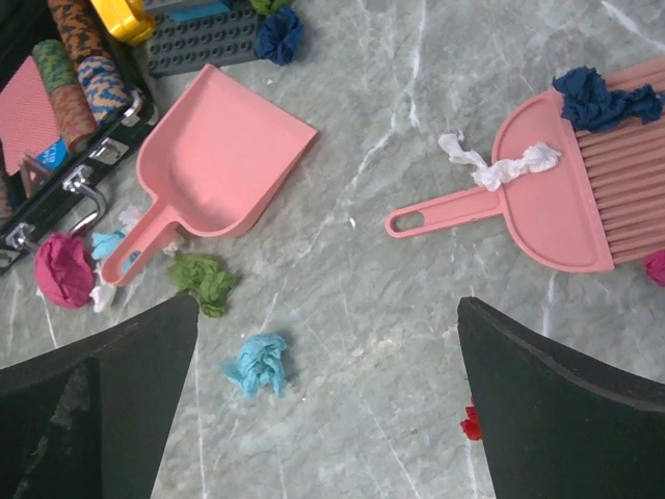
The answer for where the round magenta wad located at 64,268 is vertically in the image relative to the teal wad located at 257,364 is up.
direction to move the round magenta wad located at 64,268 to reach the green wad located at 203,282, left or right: right
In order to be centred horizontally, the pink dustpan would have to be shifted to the right.
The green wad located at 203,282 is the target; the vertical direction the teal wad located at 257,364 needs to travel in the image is up.
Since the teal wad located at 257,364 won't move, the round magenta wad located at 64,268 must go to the right in the image to meet it.
